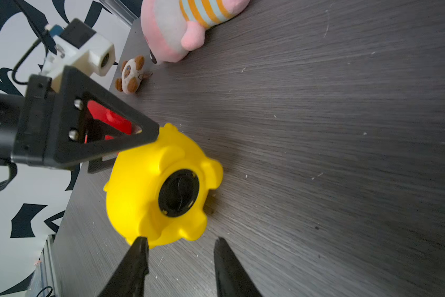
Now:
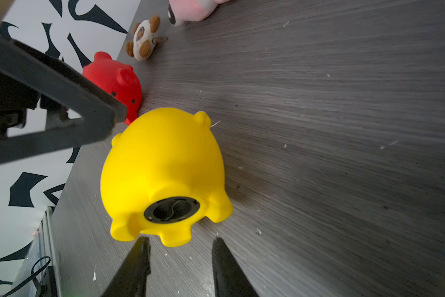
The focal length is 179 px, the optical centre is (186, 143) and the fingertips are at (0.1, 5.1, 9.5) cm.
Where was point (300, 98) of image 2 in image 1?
[255, 135]
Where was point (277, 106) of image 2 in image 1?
[239, 141]
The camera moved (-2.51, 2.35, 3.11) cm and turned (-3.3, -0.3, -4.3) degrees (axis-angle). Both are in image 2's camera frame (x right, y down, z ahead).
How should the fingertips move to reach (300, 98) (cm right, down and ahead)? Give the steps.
Match in image 1: (255, 135)
Lens distortion: small
Corrected for the turn = (255, 135) rotated by (3.3, 0.3, 4.3) degrees = (257, 130)
Parallax in x = 257 - 300 = -43 px
Pixels from centre = 257 - 186 = 71 px
Depth = (focal length · move right - pixels from centre · move ahead) / parallax = (179 · (-2.51) - 71 · 3.11) / (-43) = (-449.29 - 220.81) / (-43) = -670.1 / (-43) = 15.6 cm
Right of the camera ≈ 10.0 cm
Down from the camera ≈ -3.6 cm
Offset = (right, down, depth) - fingertips = (10.0, -3.6, 15.6) - (0.1, 5.1, 9.5) = (9.9, -8.7, 6.1) cm
Would closing now pinch that exact spot? no
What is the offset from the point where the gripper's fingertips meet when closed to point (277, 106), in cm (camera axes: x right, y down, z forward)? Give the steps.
Match in image 1: (239, 141)
Lens distortion: small
Corrected for the turn = (239, 141) rotated by (3.3, 0.3, 4.3) degrees = (240, 135)
Parallax in x = 240 - 277 = -37 px
Pixels from centre = 240 - 186 = 54 px
Depth = (focal length · move right - pixels from centre · move ahead) / parallax = (179 · (-2.51) - 54 · 3.11) / (-37) = (-449.29 - 167.94) / (-37) = -617.23 / (-37) = 16.7 cm
Right of the camera ≈ 8.6 cm
Down from the camera ≈ -3.2 cm
Offset = (right, down, depth) - fingertips = (8.6, -3.2, 16.7) - (0.1, 5.1, 9.5) = (8.5, -8.3, 7.2) cm
Would closing now pinch that exact spot? no
